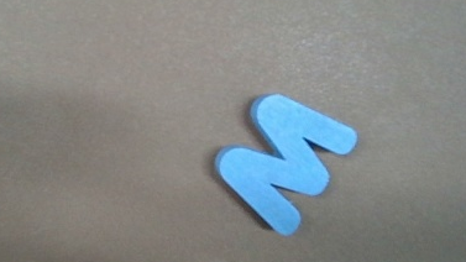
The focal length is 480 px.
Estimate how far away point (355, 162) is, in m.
0.150
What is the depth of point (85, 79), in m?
0.144
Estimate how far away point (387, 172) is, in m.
0.151
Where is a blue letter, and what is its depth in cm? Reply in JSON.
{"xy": [286, 122], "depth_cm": 14.0}
